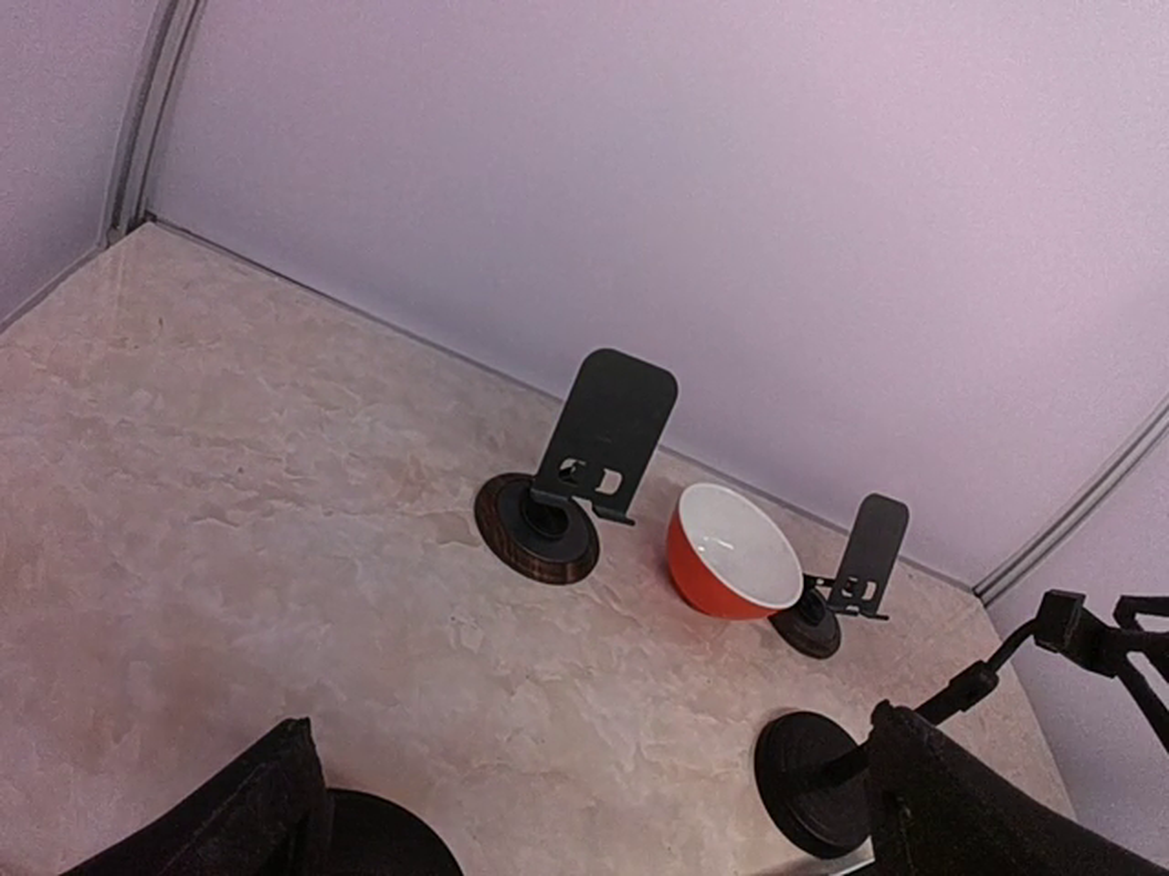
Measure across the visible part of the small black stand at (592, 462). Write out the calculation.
Actual size ~ 15.2 cm
Edge pixels: (510, 565), (666, 371)
Apparent size = sqrt((666 - 510)**2 + (565 - 371)**2) = 249 px
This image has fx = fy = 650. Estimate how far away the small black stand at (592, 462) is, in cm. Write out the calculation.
Distance = focal length * actual size / apparent size = 650 * 15.2 / 249 = 39.7 cm
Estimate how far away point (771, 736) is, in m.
0.383
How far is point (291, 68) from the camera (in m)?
0.417
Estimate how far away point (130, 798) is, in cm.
18.4
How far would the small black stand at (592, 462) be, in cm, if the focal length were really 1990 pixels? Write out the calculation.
Distance = focal length * actual size / apparent size = 1990 * 15.2 / 249 = 121.5 cm
